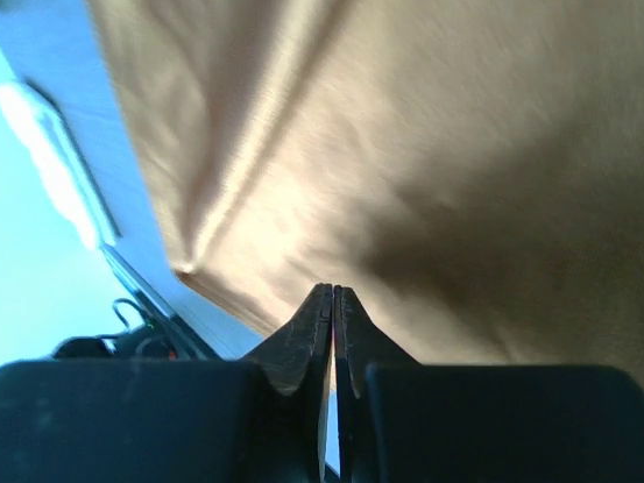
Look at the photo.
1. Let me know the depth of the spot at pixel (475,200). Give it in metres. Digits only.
0.099
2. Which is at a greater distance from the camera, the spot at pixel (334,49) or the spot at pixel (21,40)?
spot at pixel (21,40)
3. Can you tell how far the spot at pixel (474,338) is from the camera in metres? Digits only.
0.122
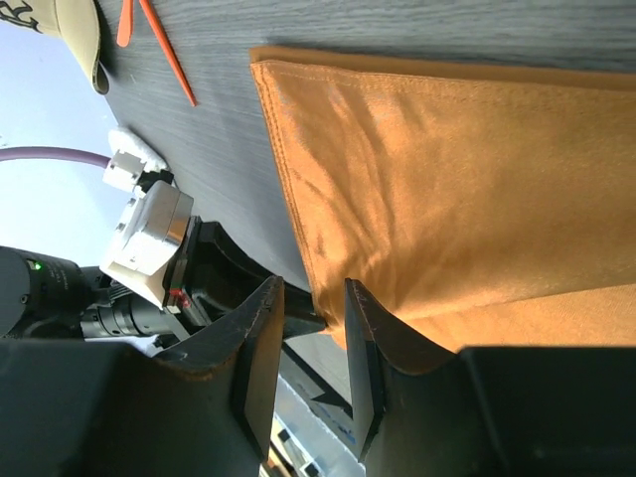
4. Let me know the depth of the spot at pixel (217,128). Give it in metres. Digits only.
0.327
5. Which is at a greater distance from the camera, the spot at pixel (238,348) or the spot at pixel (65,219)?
spot at pixel (65,219)
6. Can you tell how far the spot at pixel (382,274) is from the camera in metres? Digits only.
0.230
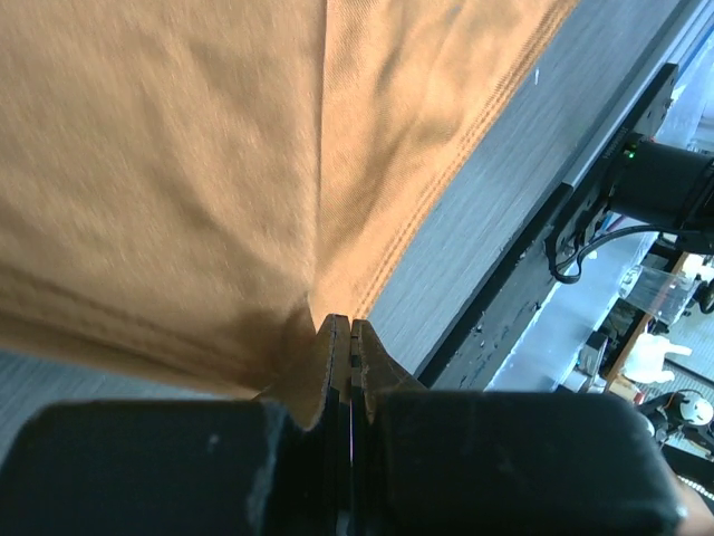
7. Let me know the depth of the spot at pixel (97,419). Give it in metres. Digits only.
0.033
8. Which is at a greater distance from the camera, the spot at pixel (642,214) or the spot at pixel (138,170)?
spot at pixel (642,214)
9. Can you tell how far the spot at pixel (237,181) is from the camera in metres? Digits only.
0.115
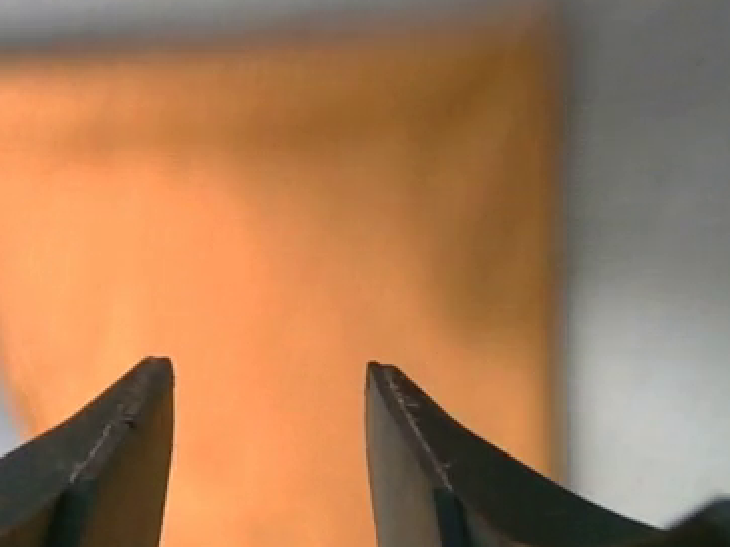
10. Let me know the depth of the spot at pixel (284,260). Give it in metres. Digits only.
0.196
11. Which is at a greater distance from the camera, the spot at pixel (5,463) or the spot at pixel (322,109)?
spot at pixel (322,109)
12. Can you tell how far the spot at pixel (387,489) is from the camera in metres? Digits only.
0.123
